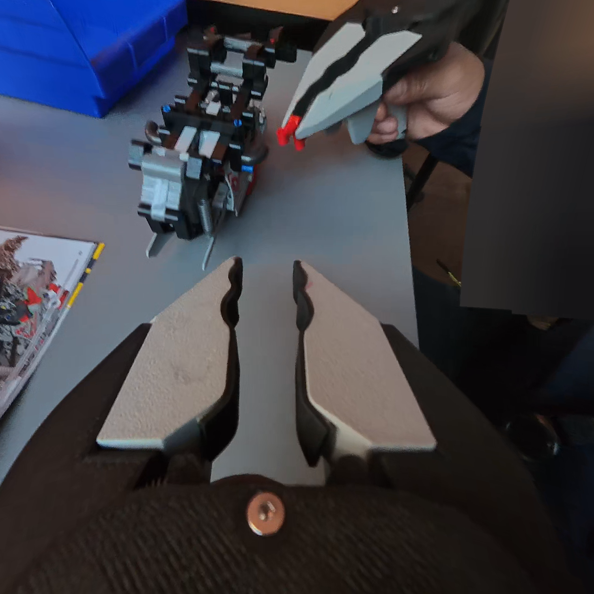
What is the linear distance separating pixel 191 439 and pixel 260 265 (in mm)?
187

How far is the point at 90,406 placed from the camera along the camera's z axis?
0.220ft

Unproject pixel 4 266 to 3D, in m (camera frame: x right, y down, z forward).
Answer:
(-0.209, -0.022, 0.209)

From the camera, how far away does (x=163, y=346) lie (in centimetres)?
8.4

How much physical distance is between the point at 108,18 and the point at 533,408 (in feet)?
2.06

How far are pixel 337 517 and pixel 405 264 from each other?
9.36 inches

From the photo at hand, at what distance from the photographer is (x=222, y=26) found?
0.44m

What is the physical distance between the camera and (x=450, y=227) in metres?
1.34

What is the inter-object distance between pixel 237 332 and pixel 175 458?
0.16 metres

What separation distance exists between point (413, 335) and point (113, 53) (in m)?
0.36

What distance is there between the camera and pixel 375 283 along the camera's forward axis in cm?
25.1

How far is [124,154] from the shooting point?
0.28 m

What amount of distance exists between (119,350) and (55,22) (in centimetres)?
30.9

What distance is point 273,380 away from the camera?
0.658 feet

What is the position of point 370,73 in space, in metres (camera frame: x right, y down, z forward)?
(0.047, -0.146, 0.210)

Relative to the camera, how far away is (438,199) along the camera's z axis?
1424mm

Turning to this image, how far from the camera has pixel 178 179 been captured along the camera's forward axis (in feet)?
0.54

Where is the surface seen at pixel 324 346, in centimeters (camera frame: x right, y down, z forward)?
(0.7, 1.3, 8.8)
